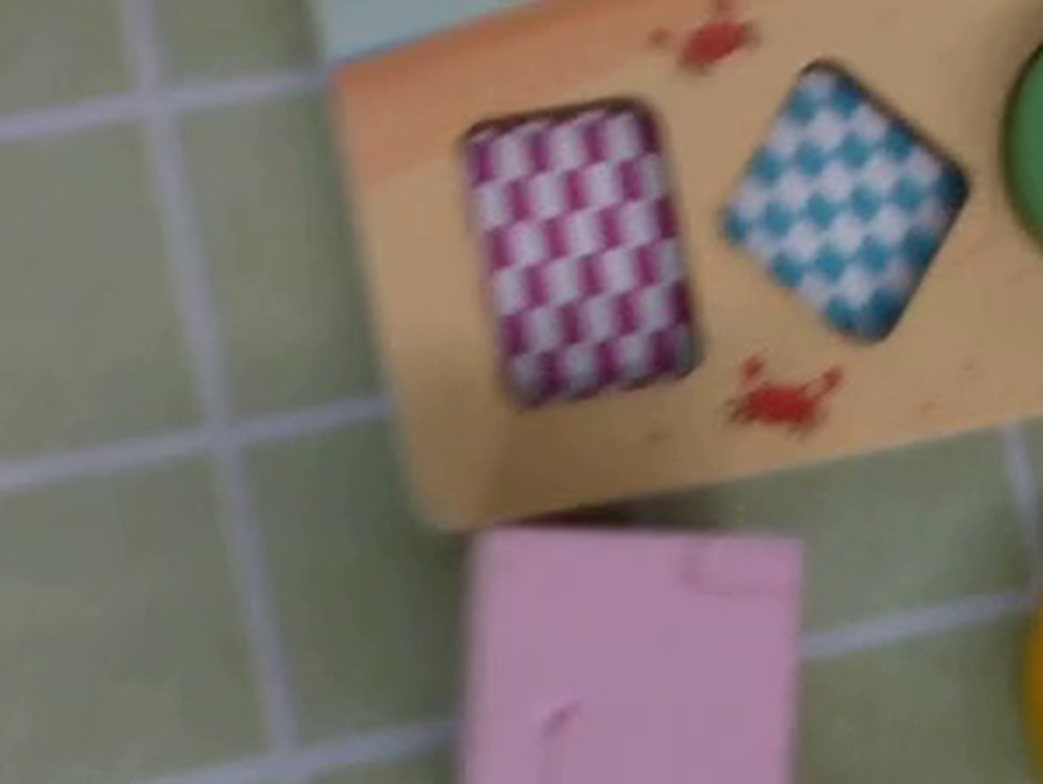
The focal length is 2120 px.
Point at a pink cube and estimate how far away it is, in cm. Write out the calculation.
Location: (628, 705)
Endpoints: (467, 697), (796, 709)
Size in pixels = √((796 − 467)² + (709 − 697)²) = 329 px
Actual size ≈ 3.6 cm
Depth = focal length × actual size ÷ size in pixels = 2120 × 3.6 ÷ 329 = 23.2 cm
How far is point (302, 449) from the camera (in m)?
0.27
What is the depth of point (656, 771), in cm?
23.5
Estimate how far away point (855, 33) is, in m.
0.28
